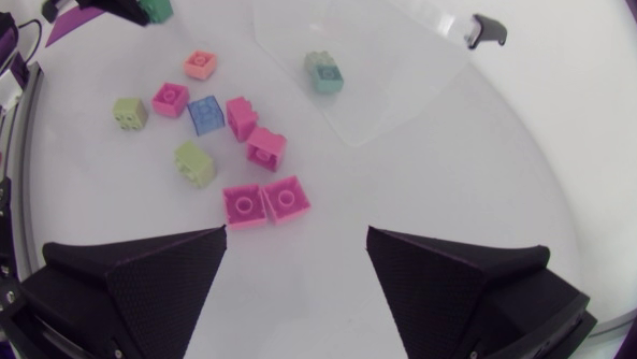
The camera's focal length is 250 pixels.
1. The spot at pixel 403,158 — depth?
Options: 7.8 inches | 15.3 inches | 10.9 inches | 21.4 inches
10.9 inches
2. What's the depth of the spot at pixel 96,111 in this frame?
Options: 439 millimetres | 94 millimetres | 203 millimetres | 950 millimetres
203 millimetres
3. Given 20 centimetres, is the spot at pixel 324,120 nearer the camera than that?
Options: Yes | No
No
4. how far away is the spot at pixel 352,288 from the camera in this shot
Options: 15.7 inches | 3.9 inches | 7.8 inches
7.8 inches
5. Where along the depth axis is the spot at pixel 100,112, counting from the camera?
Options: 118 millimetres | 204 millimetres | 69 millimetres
204 millimetres
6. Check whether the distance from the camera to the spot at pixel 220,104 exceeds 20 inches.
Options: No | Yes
No
